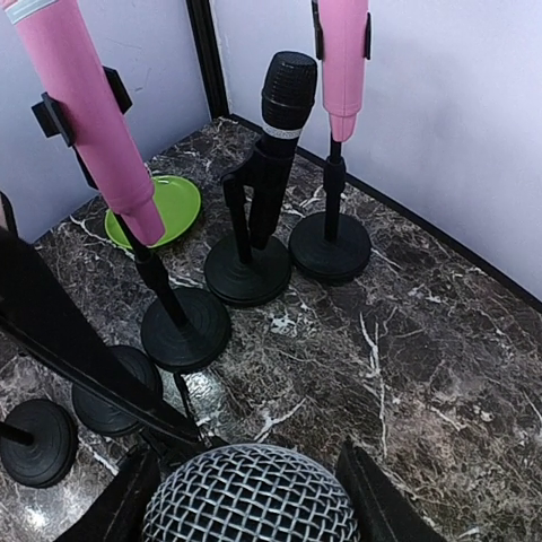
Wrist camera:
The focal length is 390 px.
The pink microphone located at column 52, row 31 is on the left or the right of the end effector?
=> left
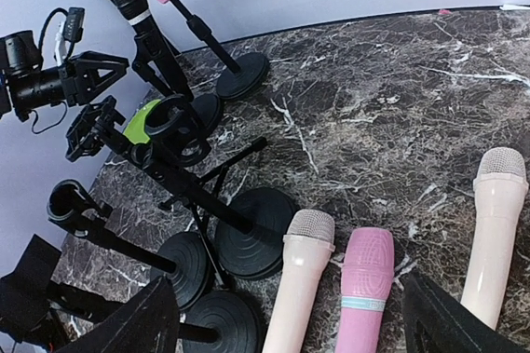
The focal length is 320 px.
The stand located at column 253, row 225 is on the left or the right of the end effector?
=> left
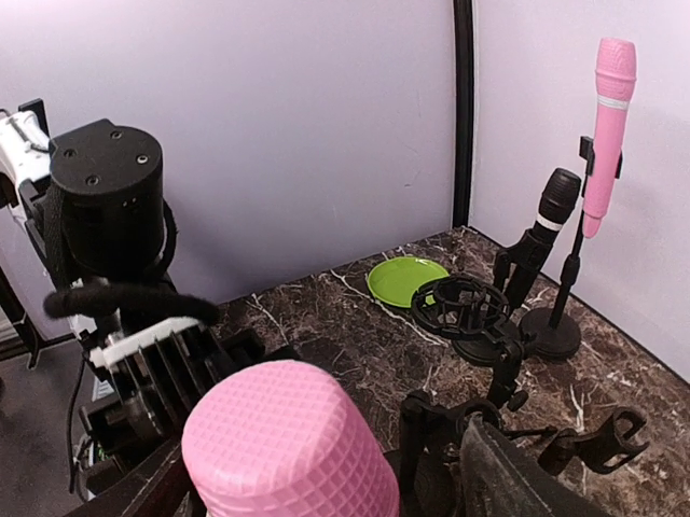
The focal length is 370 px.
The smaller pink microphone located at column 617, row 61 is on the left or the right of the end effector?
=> right
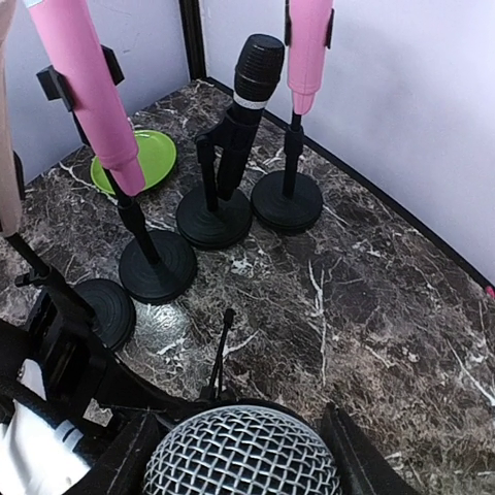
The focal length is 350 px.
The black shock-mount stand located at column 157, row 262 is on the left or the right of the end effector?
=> left
